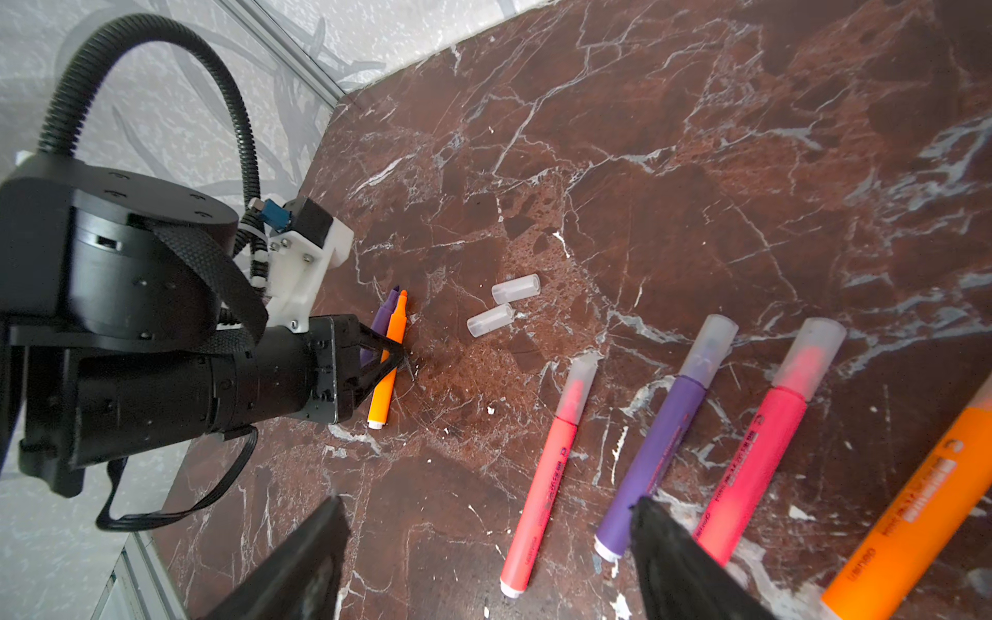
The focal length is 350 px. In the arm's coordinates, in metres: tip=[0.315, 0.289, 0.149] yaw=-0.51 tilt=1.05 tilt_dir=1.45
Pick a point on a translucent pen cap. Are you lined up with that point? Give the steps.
Translucent pen cap: pixel (711, 347)
Spot straight below the gripper: (613, 503)
Error right in the picture ≈ 0.067 m
Error up in the picture ≈ 0.071 m
Picture right, in the arm's axes = (cos(yaw), sin(yaw)) = (cos(-0.51), sin(-0.51)) = (0.873, -0.488)
Picture up, in the arm's axes = (-sin(yaw), cos(yaw)) = (0.488, 0.873)
Move = error right × picture right + error up × picture up = 0.067 × (0.873, -0.488) + 0.071 × (0.488, 0.873) = (0.093, 0.029) m
Goal = tip + move = (0.315, 0.289) + (0.093, 0.029) = (0.408, 0.318) m
Length of the move = √(0.093² + 0.029²) = 0.097 m
Lined up (within 0.02 m)? 0.097 ≥ 0.02, so no
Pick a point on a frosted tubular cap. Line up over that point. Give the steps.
Frosted tubular cap: pixel (525, 287)
Spot straight below the gripper: (613, 503)
Error right in the picture ≈ -0.040 m
Error up in the picture ≈ 0.138 m
Picture right, in the arm's axes = (cos(yaw), sin(yaw)) = (cos(-0.51), sin(-0.51)) = (0.873, -0.488)
Picture up, in the arm's axes = (-sin(yaw), cos(yaw)) = (0.488, 0.873)
Move = error right × picture right + error up × picture up = -0.040 × (0.873, -0.488) + 0.138 × (0.488, 0.873) = (0.032, 0.140) m
Goal = tip + move = (0.315, 0.289) + (0.032, 0.140) = (0.347, 0.429) m
Length of the move = √(0.032² + 0.140²) = 0.144 m
Already lined up (within 0.02 m)? 0.144 ≥ 0.02, so no
